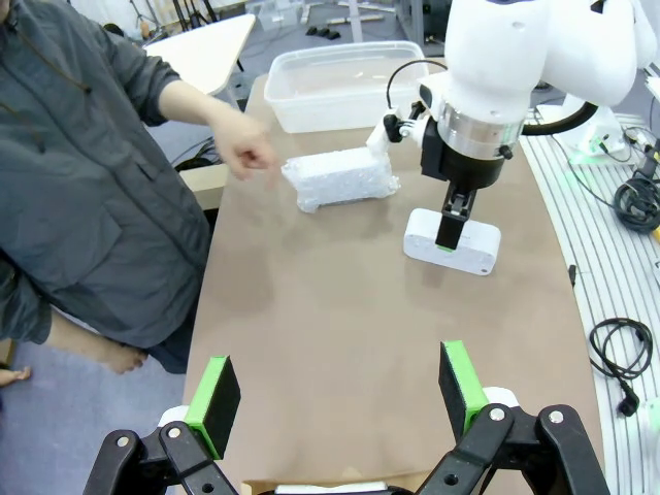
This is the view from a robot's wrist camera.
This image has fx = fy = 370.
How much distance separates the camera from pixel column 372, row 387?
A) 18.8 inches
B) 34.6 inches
A

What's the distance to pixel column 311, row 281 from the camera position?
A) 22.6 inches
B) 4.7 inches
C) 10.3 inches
A

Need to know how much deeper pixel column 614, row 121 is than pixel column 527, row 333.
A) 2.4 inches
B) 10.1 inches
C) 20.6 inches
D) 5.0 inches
B

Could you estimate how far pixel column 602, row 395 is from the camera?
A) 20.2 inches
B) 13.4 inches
A

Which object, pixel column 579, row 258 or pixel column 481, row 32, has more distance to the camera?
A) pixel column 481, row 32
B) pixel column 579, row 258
B

